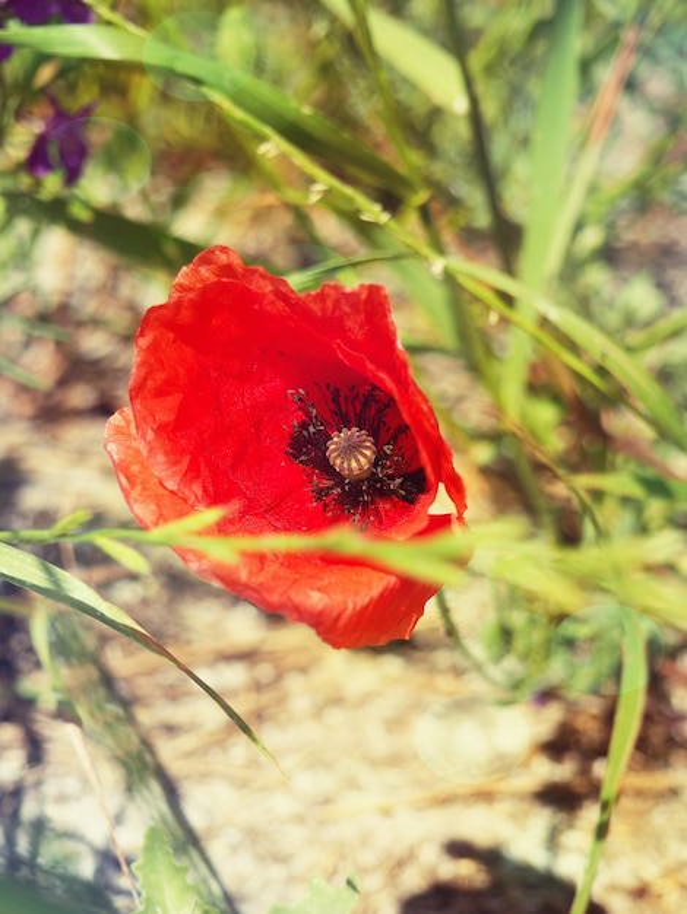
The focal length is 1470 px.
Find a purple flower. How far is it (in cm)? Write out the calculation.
Position in the image: (60, 145)
Endpoints: (43, 177), (86, 105)
Apparent span = sqrt((86 - 43)^2 + (177 - 105)^2) = 84 px
True span ≈ 2.0 cm
Depth = focal length * true span / apparent span = 1470 * 2.0 / 84 = 35.0 cm
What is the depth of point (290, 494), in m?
0.293
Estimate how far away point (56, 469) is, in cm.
41.1
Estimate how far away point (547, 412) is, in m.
0.386
